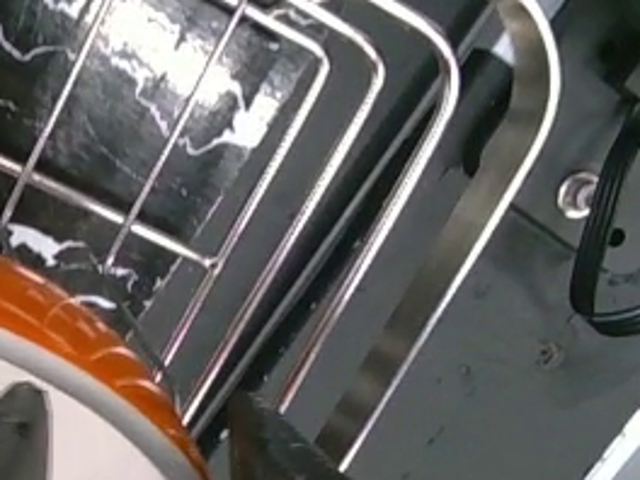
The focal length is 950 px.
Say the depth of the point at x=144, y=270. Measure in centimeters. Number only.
27.5
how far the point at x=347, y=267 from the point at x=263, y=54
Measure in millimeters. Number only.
70
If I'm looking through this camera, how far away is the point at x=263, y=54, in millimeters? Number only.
270
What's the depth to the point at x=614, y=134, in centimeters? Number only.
30.0
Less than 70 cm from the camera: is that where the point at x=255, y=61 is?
Yes
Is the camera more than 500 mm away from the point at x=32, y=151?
No
